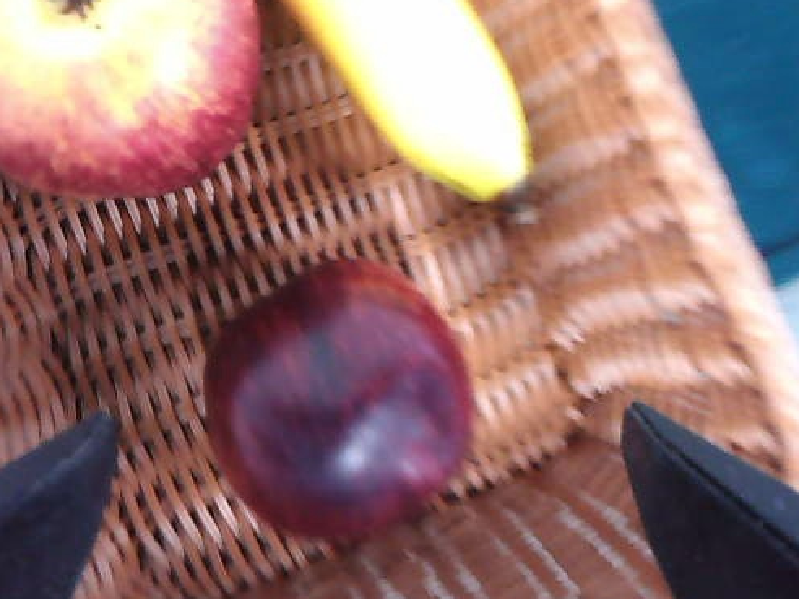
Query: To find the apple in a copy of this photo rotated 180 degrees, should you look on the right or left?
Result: right
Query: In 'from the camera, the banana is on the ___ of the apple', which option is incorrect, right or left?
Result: left
